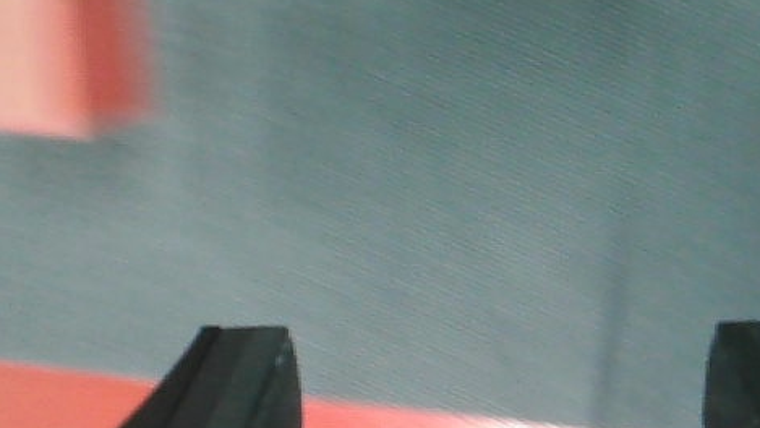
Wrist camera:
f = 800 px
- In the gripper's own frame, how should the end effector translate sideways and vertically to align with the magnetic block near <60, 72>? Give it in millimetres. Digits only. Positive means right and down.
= -102, -21
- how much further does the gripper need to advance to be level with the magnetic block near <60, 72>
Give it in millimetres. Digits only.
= 87
